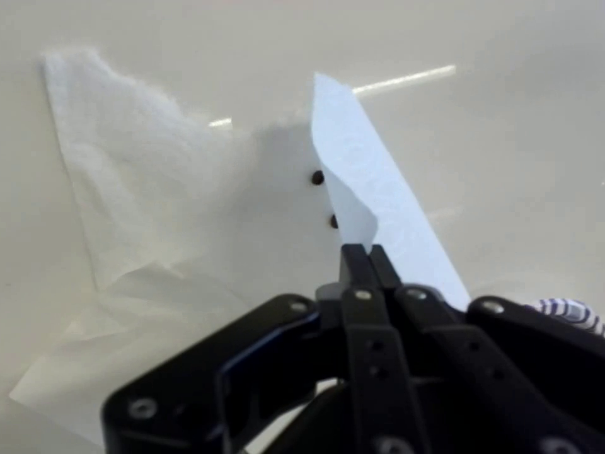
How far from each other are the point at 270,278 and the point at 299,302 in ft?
0.53

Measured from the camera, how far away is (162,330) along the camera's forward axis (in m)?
0.27

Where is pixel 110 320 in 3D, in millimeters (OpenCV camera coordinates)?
(-109, 53, 257)

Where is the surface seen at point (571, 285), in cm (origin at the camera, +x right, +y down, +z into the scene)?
(20.6, 4.5, 36.9)

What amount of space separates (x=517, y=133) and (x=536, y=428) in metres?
0.27

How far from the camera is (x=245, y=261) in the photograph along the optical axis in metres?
0.27

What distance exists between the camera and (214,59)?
23.4 cm

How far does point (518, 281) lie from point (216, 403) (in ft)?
1.03

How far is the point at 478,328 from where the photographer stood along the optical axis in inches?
4.30

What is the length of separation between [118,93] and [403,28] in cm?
15.8

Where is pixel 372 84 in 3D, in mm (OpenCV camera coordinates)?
(39, -81, 265)

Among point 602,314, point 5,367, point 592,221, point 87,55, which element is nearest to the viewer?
point 87,55

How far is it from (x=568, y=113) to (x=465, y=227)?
100 mm

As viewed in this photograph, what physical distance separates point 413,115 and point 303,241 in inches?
3.91

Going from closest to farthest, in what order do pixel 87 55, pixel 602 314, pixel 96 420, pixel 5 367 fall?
pixel 96 420 < pixel 87 55 < pixel 5 367 < pixel 602 314

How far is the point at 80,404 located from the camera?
0.874 feet

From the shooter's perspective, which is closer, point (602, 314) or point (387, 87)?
point (387, 87)

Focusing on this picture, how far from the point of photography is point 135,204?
0.24 meters

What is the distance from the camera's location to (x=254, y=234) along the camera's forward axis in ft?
0.88

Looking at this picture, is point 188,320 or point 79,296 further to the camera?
point 188,320

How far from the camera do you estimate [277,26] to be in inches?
9.39

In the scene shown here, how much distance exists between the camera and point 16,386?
0.824 feet
